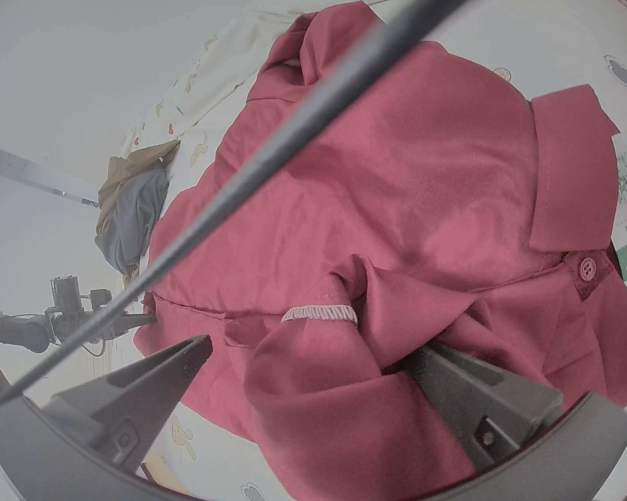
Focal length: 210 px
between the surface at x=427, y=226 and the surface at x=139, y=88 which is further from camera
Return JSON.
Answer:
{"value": "surface at x=139, y=88"}
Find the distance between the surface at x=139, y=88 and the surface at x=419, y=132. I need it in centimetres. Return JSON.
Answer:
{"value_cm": 130.5}
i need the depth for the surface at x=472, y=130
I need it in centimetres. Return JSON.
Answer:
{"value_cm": 7.6}
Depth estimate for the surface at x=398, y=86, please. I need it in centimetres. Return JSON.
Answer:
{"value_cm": 7.9}
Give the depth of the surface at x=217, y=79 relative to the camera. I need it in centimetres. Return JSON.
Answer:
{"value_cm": 35.1}
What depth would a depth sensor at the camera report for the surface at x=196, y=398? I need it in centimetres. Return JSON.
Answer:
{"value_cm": 17.6}
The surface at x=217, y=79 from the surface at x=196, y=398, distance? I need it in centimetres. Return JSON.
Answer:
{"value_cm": 58.5}
